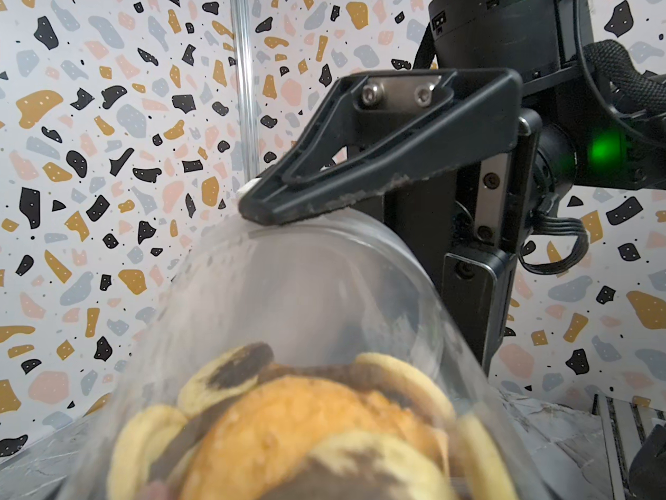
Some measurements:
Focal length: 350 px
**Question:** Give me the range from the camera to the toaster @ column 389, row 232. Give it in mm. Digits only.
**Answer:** Not in this picture

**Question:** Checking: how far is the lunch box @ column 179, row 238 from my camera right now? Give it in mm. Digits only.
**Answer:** Not in this picture

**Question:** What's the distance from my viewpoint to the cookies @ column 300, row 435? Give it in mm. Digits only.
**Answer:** 65

